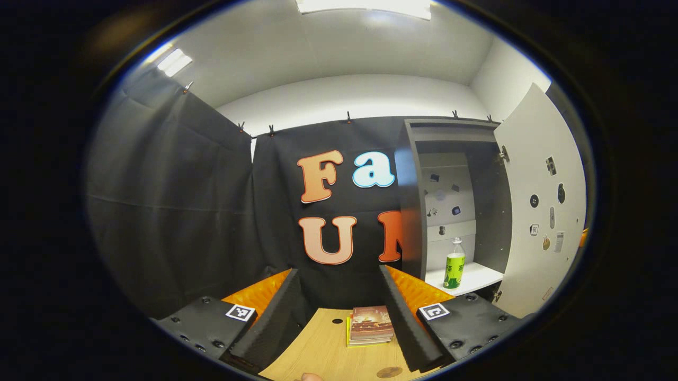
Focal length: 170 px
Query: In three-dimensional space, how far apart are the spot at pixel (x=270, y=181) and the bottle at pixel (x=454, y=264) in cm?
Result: That's roughly 106.8 cm.
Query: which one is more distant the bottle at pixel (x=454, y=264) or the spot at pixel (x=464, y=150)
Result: It would be the spot at pixel (x=464, y=150).
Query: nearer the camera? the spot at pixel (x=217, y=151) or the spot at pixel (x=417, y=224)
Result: Pretty sure it's the spot at pixel (x=417, y=224).
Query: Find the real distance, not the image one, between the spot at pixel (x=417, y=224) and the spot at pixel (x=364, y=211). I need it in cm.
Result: Roughly 45.9 cm.
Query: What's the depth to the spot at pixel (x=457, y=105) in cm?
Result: Depth: 118.7 cm.
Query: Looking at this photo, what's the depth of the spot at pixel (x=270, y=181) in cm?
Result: The camera is 102.1 cm from the spot at pixel (x=270, y=181).
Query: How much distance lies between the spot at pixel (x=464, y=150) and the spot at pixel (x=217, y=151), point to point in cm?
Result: 122.8 cm or so.
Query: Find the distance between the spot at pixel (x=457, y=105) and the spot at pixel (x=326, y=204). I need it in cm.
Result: It's about 170.8 cm.
